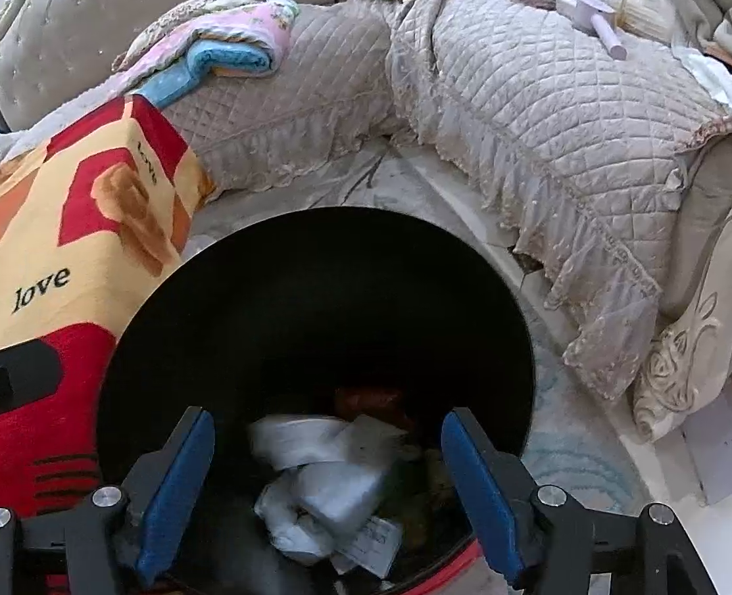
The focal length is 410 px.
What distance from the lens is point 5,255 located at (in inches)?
9.52

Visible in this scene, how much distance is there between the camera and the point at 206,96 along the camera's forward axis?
2.822ft

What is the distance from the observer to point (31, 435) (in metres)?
0.138

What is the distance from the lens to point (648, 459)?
49.7 cm

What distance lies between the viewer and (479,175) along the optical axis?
815 millimetres

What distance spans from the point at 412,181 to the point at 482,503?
991 mm

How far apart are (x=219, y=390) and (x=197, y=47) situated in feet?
2.837

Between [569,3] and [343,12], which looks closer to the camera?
[569,3]

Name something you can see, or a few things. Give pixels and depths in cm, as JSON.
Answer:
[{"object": "green biscuit packet", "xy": [413, 479], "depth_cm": 26.0}]

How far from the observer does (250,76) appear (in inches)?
33.73

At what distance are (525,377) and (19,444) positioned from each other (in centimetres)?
23.3

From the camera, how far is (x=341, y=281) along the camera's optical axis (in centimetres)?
25.1

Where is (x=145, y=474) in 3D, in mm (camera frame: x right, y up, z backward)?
(-49, -40, -75)

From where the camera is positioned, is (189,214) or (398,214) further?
(189,214)

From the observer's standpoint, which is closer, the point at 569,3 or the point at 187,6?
the point at 569,3

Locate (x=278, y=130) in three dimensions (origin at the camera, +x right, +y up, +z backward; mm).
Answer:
(-221, 441, -986)

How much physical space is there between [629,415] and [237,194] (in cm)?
107.3

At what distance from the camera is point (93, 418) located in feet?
0.505
